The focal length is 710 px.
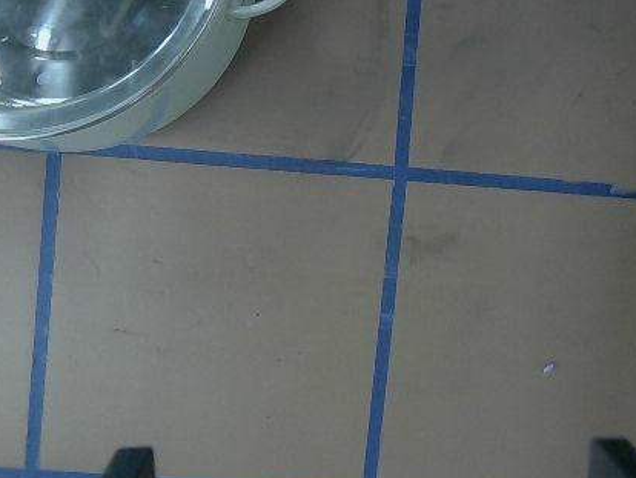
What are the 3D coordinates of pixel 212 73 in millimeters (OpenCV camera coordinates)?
(-62, -98, 415)

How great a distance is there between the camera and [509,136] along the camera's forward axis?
0.501 meters

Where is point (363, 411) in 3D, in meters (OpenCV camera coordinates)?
(0.033, 0.124, 0.524)

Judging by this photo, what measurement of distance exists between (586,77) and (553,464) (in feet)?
0.929

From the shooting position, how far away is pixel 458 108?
49.7cm

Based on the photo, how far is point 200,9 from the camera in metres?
0.358

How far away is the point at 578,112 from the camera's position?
1.641 ft

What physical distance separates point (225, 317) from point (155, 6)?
0.222 m

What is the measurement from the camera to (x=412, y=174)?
0.503 m

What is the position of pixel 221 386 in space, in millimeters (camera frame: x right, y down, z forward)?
(-69, 105, 518)

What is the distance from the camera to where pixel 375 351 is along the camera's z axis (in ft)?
1.700

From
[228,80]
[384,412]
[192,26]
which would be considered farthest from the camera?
[384,412]

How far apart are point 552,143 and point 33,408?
0.416 metres

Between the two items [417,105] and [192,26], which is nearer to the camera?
[192,26]

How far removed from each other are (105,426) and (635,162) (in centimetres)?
42.5

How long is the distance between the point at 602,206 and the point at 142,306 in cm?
33.7

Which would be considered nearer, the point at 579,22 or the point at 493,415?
the point at 579,22

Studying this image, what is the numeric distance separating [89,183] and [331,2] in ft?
0.691

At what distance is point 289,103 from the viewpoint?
493 mm

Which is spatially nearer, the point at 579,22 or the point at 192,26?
the point at 192,26

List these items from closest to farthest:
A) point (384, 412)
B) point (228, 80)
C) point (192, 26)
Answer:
point (192, 26) < point (228, 80) < point (384, 412)

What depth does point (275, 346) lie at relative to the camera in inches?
20.29

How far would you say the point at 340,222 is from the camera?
505 millimetres
